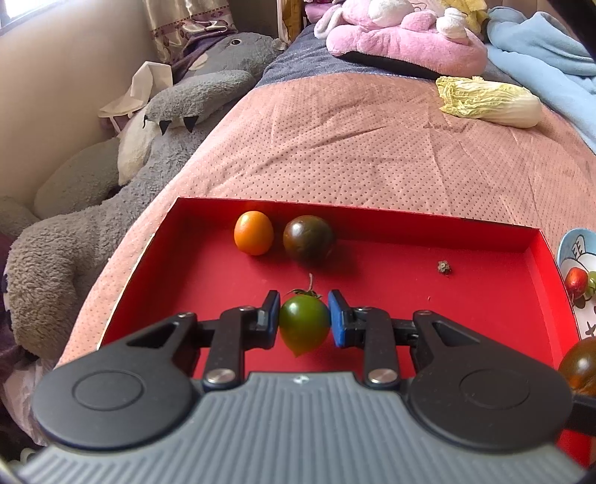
**Question:** Tell me the distance between the orange tomato @ (253,231) and the small crumb @ (443,267).
a: 23 cm
b: 15 cm
**Answer:** b: 15 cm

**Question:** Estimate, in the real 3D scene, the distance from the red tray @ (503,289) to the green tomato @ (305,319).
a: 18 cm
b: 5 cm
c: 9 cm
**Answer:** a: 18 cm

**Question:** Exceeds 4.9 cm in width: the orange tomato @ (253,231)?
a: Yes
b: No
**Answer:** b: No

